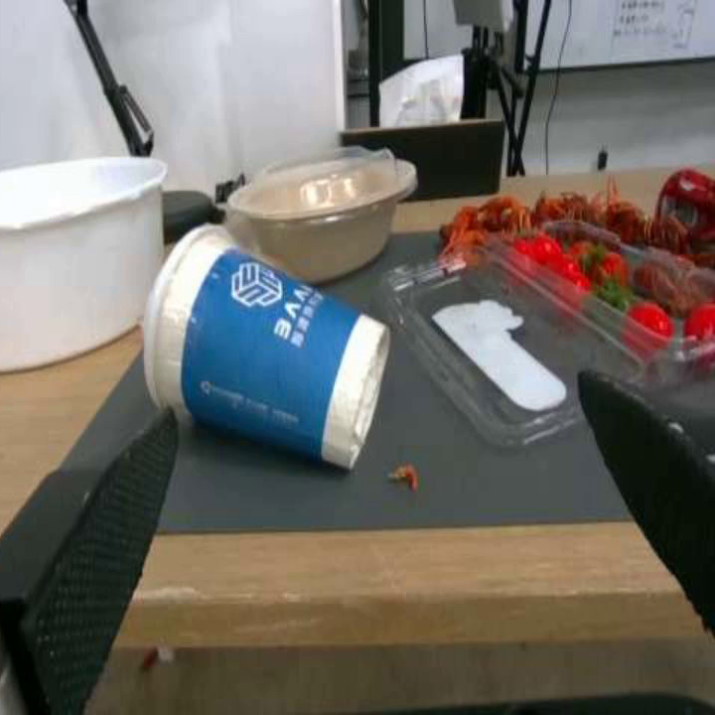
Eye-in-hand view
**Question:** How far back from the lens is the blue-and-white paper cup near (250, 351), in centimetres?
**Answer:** Around 24.8 cm

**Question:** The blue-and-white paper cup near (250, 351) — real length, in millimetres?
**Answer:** Around 131 mm

